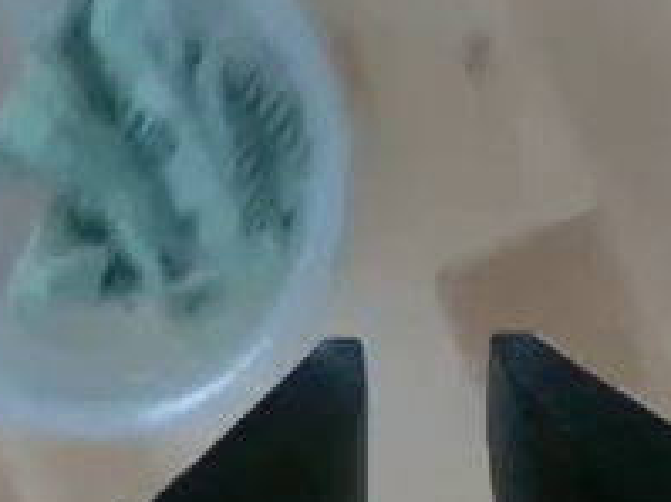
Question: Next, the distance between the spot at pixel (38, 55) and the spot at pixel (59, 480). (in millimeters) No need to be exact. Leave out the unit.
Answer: 136

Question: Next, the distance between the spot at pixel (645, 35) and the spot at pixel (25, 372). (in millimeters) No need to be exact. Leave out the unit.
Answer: 174

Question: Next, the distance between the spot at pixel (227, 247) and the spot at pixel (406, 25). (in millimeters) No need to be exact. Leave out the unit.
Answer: 86

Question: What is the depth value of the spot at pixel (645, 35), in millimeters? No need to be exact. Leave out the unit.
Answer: 281

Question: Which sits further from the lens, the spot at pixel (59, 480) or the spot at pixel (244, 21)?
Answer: spot at pixel (59, 480)

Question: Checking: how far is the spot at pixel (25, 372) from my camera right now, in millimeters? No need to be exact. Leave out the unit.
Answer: 228

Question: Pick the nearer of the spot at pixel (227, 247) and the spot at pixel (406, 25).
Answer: spot at pixel (227, 247)

